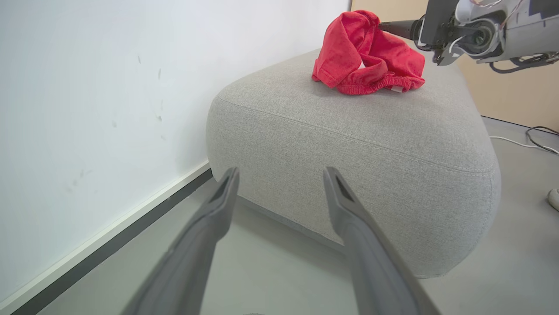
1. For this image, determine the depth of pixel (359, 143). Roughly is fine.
Approx. 33 cm
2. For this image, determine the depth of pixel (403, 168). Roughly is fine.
Approx. 31 cm
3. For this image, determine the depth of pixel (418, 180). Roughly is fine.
Approx. 30 cm
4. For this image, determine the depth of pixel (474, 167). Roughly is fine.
Approx. 29 cm
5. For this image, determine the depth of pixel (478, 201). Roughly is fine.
Approx. 29 cm
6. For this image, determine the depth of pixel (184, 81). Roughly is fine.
Approx. 51 cm
